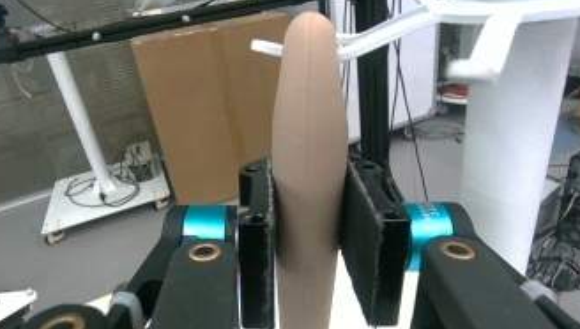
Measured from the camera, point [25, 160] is 2.29 m away.
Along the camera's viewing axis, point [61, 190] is 2.29 m out.
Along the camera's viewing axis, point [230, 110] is 1.94 m out.
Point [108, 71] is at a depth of 2.31 m.
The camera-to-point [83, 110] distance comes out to 2.01 m.
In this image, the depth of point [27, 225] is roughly 2.11 m.
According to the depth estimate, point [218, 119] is 1.94 m from the camera.
